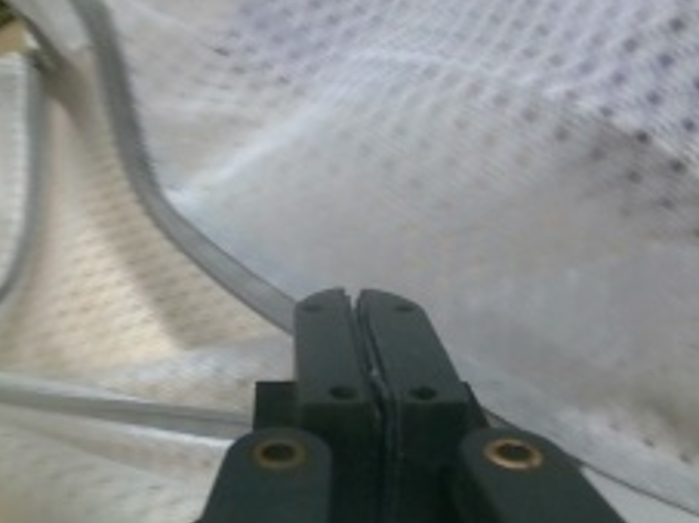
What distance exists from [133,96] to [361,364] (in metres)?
0.186

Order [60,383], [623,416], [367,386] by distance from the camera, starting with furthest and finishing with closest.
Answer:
[60,383], [623,416], [367,386]

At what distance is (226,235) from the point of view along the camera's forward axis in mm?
206

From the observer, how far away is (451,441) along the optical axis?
0.079 m

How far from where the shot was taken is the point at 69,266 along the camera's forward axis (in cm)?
22.0

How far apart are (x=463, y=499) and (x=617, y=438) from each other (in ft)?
0.280

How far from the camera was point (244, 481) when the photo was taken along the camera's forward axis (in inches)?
2.57

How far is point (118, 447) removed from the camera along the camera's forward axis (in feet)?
0.564

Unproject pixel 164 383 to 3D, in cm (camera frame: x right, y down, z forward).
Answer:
(-5.1, 3.3, 17.7)

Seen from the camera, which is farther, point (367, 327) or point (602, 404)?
point (602, 404)

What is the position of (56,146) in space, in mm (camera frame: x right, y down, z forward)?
(-117, -46, 262)

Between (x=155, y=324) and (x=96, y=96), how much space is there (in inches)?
4.37

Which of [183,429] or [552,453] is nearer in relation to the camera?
[552,453]

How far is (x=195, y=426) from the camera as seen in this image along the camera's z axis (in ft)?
0.558

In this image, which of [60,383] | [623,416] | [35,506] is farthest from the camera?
[60,383]

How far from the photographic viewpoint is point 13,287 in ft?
0.712

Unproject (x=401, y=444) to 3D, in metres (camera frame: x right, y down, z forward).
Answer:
(0.006, 0.022, 0.078)

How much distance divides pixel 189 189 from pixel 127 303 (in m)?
0.044

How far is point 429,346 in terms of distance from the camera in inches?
3.65

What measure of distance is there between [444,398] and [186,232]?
0.488 ft

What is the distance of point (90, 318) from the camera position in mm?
204

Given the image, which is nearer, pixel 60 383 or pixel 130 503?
pixel 130 503

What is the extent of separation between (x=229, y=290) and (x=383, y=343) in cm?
11.0
